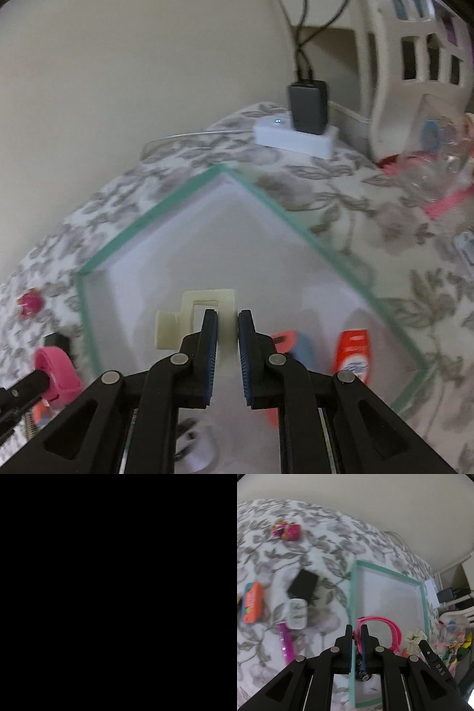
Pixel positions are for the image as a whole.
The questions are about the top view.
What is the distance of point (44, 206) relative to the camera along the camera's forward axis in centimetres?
36.9

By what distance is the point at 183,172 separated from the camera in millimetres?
328

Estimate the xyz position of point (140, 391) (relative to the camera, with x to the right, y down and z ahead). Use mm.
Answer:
(-32, 51, 57)

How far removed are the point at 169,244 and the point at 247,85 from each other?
380 millimetres

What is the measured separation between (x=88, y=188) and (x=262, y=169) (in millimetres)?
374

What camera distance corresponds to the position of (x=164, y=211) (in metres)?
0.26

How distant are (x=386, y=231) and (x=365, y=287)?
0.09 metres

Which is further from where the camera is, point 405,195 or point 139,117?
point 139,117

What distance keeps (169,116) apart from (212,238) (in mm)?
307

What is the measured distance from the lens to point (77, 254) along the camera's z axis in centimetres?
29.9

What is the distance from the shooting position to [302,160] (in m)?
0.28

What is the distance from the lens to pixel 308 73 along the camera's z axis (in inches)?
7.88

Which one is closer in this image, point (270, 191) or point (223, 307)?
point (223, 307)

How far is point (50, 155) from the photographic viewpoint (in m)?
0.32

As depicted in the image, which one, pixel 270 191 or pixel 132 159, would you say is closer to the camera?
pixel 270 191

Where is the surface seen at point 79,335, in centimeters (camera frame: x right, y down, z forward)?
(-20.2, 12.3, 21.4)

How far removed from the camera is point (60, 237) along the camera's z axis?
0.35m
